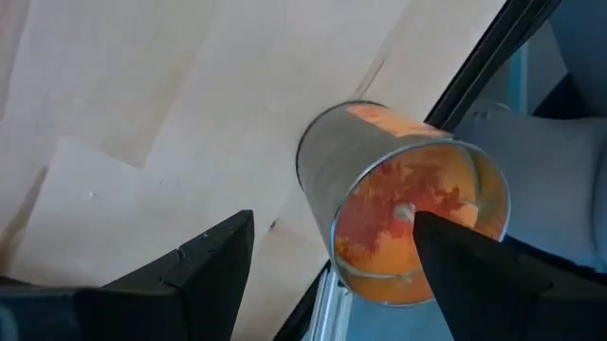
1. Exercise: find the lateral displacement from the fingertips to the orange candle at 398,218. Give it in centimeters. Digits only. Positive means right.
+3.0
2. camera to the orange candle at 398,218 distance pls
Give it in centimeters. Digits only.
13.3
